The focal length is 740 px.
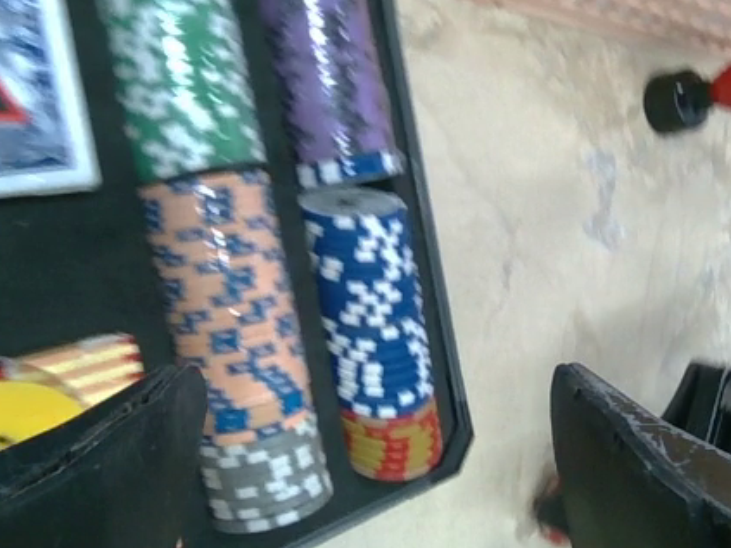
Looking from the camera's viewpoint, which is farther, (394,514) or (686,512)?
(394,514)

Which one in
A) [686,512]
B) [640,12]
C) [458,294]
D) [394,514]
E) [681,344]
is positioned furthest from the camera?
[681,344]

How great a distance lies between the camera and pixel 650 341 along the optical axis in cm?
44.2

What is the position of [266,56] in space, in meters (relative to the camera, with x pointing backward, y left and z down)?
(-0.242, 0.032, -0.071)

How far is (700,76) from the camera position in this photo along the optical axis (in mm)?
430

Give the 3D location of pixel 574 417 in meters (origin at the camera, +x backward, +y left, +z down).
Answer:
(-0.129, -0.037, 0.025)

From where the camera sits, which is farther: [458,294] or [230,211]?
[458,294]

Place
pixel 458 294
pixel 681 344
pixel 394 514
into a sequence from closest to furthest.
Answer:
1. pixel 394 514
2. pixel 458 294
3. pixel 681 344

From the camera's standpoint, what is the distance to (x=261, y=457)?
220 millimetres

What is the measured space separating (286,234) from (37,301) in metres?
0.076

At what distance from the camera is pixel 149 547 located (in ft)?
0.394

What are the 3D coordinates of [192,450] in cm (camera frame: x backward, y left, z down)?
(-14.6, 3.3, 3.4)

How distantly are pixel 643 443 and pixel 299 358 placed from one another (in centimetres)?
14.5

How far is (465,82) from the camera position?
363mm

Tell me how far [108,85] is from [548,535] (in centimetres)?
30.7

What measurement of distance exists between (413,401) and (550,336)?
15.7 centimetres

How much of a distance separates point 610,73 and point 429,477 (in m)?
0.276

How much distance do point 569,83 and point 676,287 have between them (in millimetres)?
152

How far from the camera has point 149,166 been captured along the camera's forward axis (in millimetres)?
213

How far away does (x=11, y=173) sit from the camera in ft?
0.631

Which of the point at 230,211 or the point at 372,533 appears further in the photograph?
the point at 372,533

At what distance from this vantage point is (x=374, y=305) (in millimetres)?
249

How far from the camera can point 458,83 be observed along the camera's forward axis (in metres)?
0.360
